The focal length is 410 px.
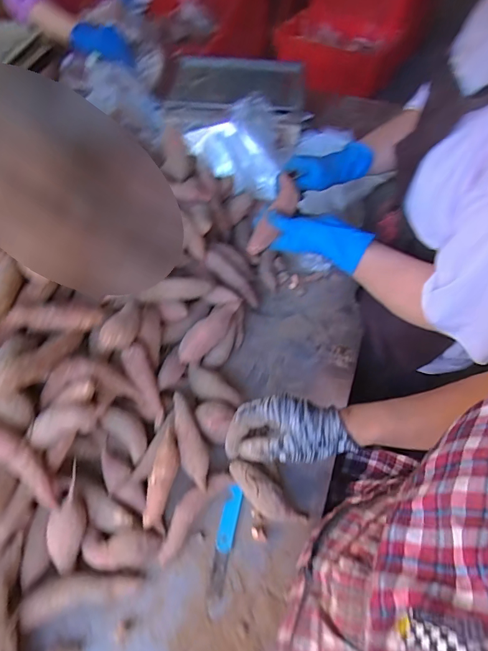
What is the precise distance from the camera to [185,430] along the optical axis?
1.752 feet

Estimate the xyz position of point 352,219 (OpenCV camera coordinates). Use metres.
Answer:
(0.194, -0.190, 0.726)

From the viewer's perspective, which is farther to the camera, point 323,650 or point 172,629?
point 172,629

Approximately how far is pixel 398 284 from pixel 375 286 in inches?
1.18

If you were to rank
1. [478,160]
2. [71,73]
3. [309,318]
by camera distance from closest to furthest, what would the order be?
1. [478,160]
2. [309,318]
3. [71,73]

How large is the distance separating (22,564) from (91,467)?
128mm

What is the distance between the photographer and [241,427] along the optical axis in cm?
44.5

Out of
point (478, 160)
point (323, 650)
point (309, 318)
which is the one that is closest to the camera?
point (323, 650)

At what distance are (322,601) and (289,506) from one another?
175mm

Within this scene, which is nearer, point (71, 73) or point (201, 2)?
point (71, 73)

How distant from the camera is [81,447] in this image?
551 millimetres

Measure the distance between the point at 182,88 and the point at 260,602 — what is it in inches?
44.77

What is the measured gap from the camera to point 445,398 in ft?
1.369

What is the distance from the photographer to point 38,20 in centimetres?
112.8

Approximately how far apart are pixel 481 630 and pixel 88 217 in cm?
59.6

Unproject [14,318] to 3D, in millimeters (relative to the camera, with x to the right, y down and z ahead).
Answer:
(-289, -9, 510)

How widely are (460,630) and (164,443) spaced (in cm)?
38.4

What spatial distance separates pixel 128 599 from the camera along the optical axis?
46.2 cm

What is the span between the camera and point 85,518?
1.597 ft

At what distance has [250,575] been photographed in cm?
48.3

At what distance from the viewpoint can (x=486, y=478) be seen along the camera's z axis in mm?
227

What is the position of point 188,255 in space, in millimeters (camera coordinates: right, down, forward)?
(-94, -120, 693)

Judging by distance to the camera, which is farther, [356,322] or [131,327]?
[356,322]
